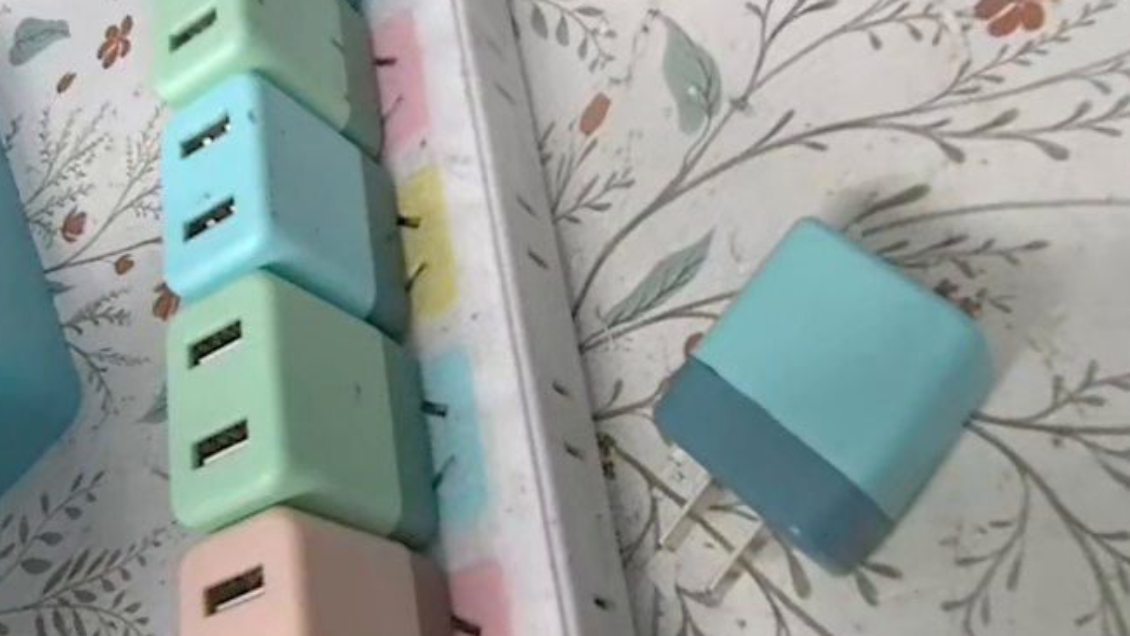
The teal plug less wide than 2 centimeters? (yes/no)

no

camera to the white power strip distance pls

22.4 centimeters from the camera.

